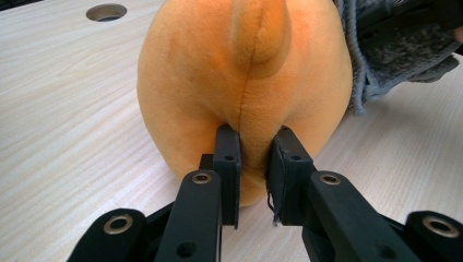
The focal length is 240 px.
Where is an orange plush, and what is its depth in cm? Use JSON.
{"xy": [245, 61], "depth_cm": 7.4}
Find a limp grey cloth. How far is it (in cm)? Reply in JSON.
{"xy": [412, 58], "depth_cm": 15.3}
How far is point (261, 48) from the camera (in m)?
0.070
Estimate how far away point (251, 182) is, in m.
0.101
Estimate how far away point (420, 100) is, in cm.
22.8
